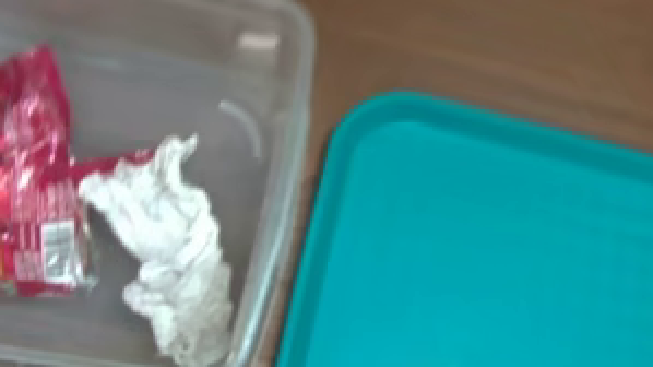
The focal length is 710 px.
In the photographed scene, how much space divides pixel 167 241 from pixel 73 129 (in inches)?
3.49

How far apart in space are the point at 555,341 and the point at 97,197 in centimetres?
27.0

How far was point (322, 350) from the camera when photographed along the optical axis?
400 mm

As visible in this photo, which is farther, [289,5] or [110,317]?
[110,317]

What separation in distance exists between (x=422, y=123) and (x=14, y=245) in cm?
23.6

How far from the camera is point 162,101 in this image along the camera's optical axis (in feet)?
1.422

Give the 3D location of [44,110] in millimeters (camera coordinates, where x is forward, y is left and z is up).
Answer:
(400, 144, 37)

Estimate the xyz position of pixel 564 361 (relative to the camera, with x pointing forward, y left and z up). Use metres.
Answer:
(0.407, -0.144, -0.107)

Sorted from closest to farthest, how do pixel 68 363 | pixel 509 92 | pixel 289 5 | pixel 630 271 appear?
pixel 289 5 < pixel 68 363 < pixel 630 271 < pixel 509 92

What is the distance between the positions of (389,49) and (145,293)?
0.218 metres

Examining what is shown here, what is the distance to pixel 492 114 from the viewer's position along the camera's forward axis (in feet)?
1.438

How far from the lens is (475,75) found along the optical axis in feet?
1.524

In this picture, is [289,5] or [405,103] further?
[405,103]

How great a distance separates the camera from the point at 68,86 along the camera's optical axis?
43.2 cm

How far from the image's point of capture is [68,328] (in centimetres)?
39.1

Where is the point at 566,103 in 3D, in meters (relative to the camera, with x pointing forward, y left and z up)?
(0.464, -0.162, 0.054)

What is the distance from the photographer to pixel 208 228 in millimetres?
388

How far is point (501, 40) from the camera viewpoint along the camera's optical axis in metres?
0.475

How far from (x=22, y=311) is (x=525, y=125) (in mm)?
303

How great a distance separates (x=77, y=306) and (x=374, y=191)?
17.5cm

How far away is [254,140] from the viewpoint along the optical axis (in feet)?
1.414

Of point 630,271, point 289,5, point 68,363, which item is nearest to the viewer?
point 289,5

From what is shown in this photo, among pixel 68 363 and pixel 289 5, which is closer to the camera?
pixel 289 5
